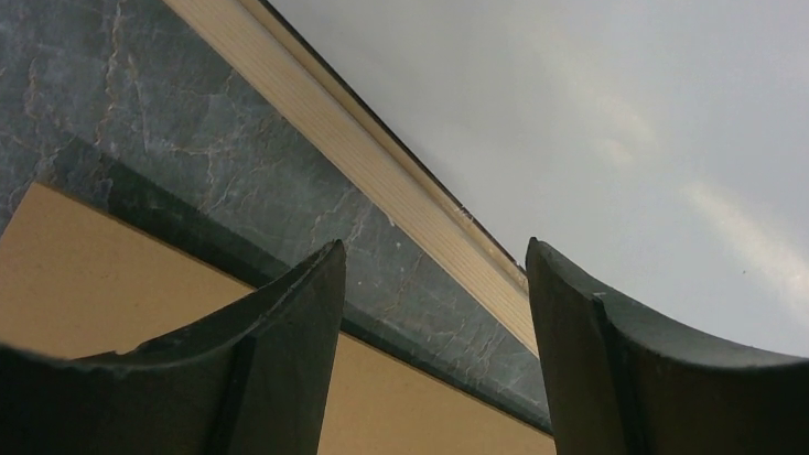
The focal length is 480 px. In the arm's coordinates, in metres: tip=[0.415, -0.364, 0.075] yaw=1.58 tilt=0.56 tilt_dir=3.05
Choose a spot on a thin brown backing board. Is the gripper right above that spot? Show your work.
Thin brown backing board: at (83, 289)
Where the gripper would land: (430, 202)
Gap right in the image ~ -0.134 m
Gap up in the image ~ -0.027 m
Image right, in the arm's axes = (cos(yaw), sin(yaw)) = (cos(1.58), sin(1.58)) = (-0.009, 1.000)
Image up, in the arm's axes = (-sin(yaw), cos(yaw)) = (-1.000, -0.009)
Move = gap right * image right + gap up * image up = -0.134 * (-0.009, 1.000) + (-0.027) * (-1.000, -0.009) = (0.028, -0.134) m
Goal = tip + move = (0.415, -0.364) + (0.028, -0.134) = (0.443, -0.498) m
Length of the move = sqrt(0.028**2 + (-0.134)**2) = 0.137 m
Lined up (within 0.02 m)? 0.137 >= 0.02, so no
